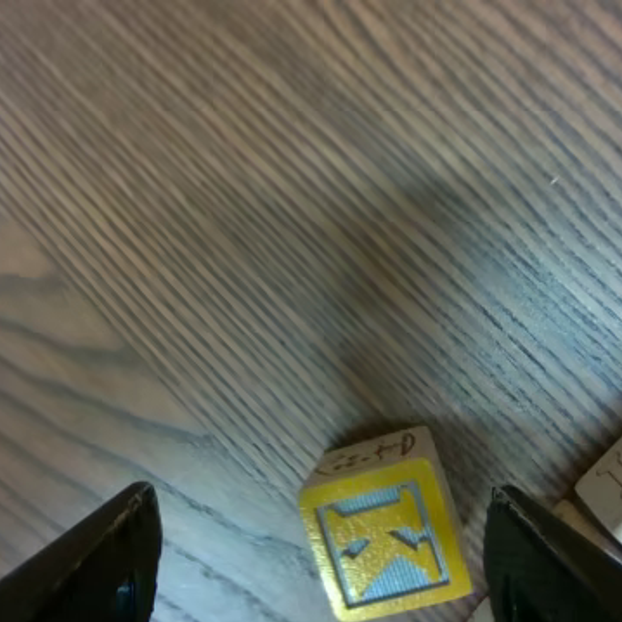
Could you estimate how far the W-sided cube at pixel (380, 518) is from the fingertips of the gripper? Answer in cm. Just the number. 2.6
